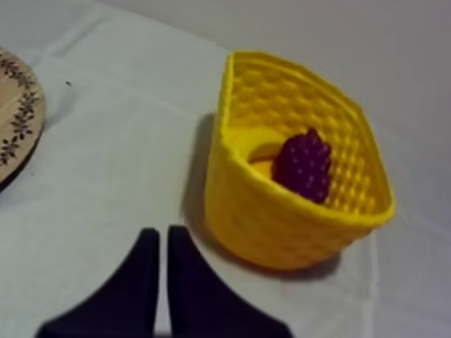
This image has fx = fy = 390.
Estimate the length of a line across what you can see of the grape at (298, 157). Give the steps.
True span ≈ 6.2 cm
Edges: (280, 147), (329, 175)
Span in the image = √((329 - 280)² + (175 - 147)²) = 56 px
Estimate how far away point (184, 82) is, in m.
0.519
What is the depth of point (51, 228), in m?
0.304
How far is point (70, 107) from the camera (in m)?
0.416
